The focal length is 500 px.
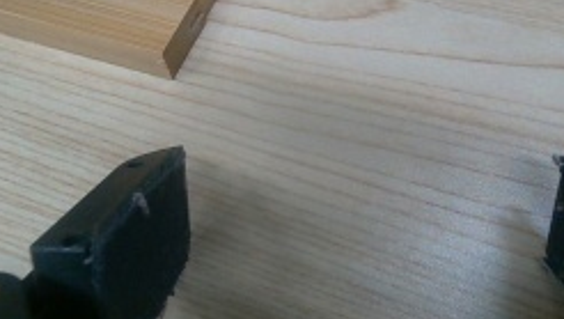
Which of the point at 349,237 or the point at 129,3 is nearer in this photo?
the point at 349,237

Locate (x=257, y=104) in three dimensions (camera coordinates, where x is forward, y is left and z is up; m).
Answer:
(0.122, 0.006, 0.013)

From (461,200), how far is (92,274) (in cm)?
7.6

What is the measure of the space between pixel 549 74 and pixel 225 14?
86 mm

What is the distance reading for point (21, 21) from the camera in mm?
130

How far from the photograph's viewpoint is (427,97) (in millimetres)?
120

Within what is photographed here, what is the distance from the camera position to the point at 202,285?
0.102 m

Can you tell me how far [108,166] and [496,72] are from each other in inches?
3.78

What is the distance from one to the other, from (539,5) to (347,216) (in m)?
0.082

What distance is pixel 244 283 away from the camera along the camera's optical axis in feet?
0.333

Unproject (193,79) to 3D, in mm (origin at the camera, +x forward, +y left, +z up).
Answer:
(127, 22, 20)

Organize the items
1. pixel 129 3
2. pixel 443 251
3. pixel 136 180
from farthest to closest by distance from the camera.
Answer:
pixel 129 3, pixel 443 251, pixel 136 180

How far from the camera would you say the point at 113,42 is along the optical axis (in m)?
0.122

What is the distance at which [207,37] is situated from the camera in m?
0.133

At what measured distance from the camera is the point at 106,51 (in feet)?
0.416

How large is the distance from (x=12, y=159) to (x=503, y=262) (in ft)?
0.365

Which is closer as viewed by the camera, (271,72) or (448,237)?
(448,237)

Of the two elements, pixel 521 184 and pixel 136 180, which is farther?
pixel 521 184

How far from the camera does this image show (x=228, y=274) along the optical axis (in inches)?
4.05

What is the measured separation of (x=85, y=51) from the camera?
130mm

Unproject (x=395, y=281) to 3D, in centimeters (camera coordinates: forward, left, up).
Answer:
(9.9, -2.3, -2.5)

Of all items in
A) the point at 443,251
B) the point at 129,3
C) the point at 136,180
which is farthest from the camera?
the point at 129,3
